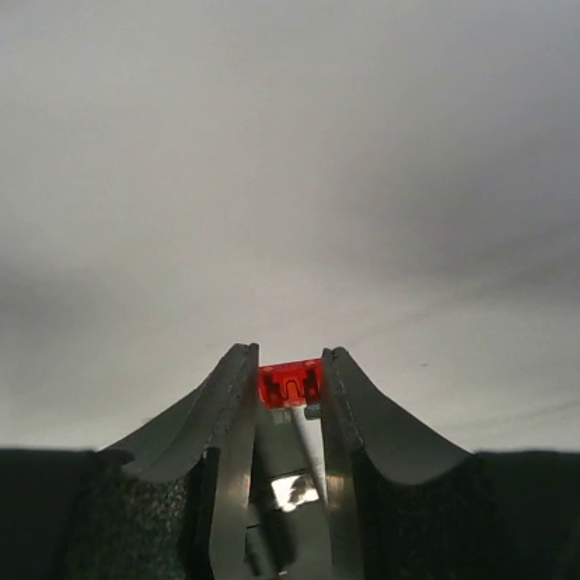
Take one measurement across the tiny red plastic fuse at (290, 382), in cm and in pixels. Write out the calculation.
Actual span ≈ 1.2 cm
Opposite edges: (287, 363), (294, 407)
Span in pixels = √((294 - 287)² + (407 - 363)²) = 45 px
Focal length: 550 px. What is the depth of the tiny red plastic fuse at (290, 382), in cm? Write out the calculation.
Depth = focal length · actual span / span in pixels = 550 · 1.2 / 45 = 14.7 cm
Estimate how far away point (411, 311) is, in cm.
21.6
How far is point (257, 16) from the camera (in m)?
0.219
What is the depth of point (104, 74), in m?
0.237
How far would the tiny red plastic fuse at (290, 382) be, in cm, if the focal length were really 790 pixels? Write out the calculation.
Depth = focal length · actual span / span in pixels = 790 · 1.2 / 45 = 21.1 cm
